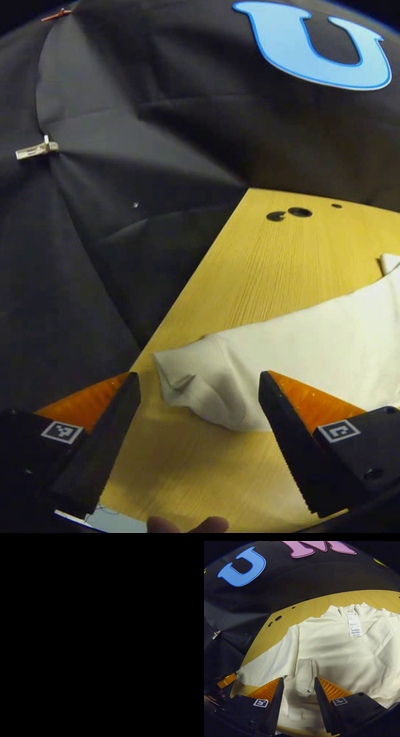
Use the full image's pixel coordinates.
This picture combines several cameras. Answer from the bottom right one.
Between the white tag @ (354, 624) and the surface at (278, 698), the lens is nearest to the surface at (278, 698).
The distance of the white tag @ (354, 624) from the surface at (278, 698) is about two hundred ninety millimetres.
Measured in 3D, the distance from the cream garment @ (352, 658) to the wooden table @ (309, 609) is three hundred seventy-one millimetres.
